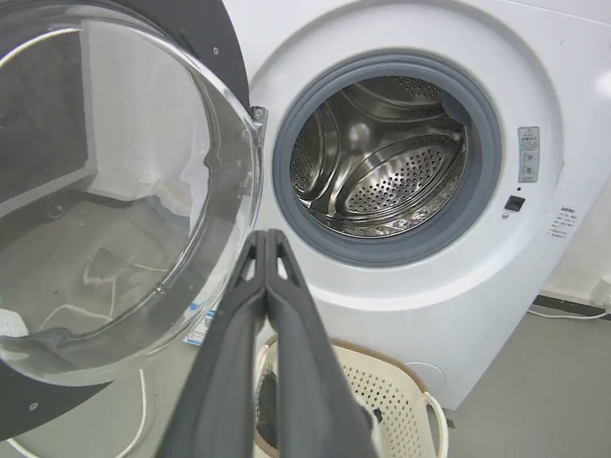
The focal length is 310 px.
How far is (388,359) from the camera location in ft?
1.997

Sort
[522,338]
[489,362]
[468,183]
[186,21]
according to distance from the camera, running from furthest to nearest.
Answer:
1. [522,338]
2. [489,362]
3. [468,183]
4. [186,21]

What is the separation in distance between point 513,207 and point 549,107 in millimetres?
147

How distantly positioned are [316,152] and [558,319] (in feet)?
3.346

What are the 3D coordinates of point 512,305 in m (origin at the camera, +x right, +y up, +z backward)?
(0.346, -0.129, -0.552)

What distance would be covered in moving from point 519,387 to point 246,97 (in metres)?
0.943

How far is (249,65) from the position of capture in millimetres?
426

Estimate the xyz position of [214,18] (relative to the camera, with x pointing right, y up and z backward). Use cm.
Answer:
(-9.2, 21.3, -29.8)

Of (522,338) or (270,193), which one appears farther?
(522,338)

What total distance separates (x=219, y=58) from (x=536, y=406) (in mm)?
992

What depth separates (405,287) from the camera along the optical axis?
0.573 metres

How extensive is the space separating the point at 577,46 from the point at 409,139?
1.504ft

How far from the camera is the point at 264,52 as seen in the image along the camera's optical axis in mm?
419

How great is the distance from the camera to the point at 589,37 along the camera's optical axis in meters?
0.380

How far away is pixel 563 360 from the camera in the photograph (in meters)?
0.942

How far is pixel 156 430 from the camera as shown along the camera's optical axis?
531 millimetres

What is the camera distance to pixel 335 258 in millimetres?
569

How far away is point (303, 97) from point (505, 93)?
0.273 metres

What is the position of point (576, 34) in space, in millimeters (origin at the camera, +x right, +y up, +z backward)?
(329, 236, -380)

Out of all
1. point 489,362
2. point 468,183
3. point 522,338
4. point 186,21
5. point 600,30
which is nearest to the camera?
point 186,21

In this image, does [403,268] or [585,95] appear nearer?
[585,95]

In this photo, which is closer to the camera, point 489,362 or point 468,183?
point 468,183

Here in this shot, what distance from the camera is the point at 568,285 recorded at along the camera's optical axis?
1.138 meters
